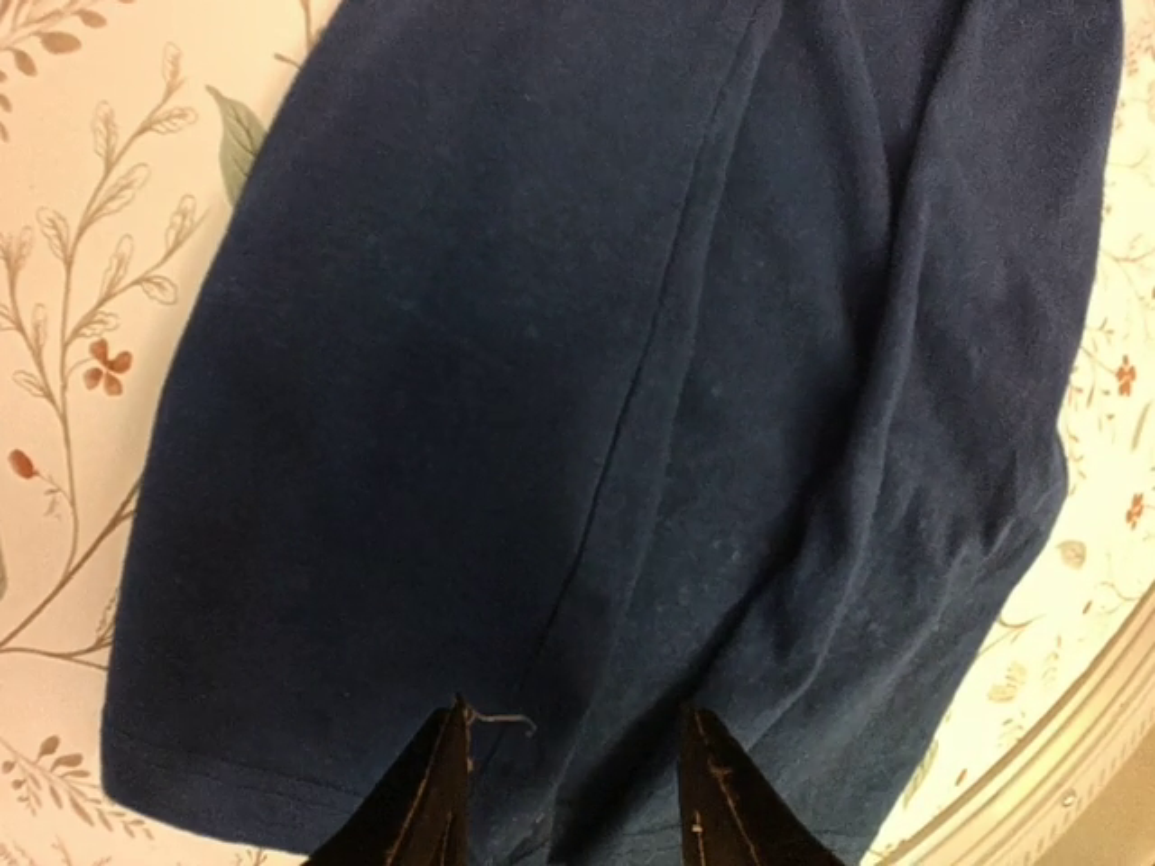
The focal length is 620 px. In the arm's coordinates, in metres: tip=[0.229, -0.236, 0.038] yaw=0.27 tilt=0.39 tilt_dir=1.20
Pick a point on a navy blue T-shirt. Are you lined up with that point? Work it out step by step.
Navy blue T-shirt: at (616, 386)
Spot straight below the gripper: (538, 649)
Error right in the picture ≈ 0.016 m
Error up in the picture ≈ 0.056 m
Picture right, in the arm's axes = (cos(yaw), sin(yaw)) = (cos(0.27), sin(0.27)) = (0.964, 0.267)
Picture up, in the arm's axes = (-sin(yaw), cos(yaw)) = (-0.267, 0.964)
Move = error right × picture right + error up × picture up = 0.016 × (0.964, 0.267) + 0.056 × (-0.267, 0.964) = (0.000, 0.058) m
Target = tip + move = (0.229, -0.236) + (0.000, 0.058) = (0.229, -0.178) m
Distance to move = √(0.000² + 0.058²) = 0.058 m
Lined up (within 0.02 m)? 0.058 ≥ 0.02, so no
